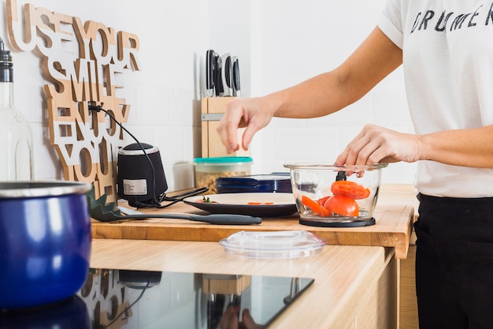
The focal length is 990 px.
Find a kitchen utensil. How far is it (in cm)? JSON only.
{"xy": [118, 215], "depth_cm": 152.5}
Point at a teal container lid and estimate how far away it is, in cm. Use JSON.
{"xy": [224, 159], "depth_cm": 205.2}
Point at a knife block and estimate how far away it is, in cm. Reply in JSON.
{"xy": [211, 127], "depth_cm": 219.5}
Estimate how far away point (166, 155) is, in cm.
206.7
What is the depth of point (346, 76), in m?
1.805
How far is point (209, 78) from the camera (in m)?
2.226
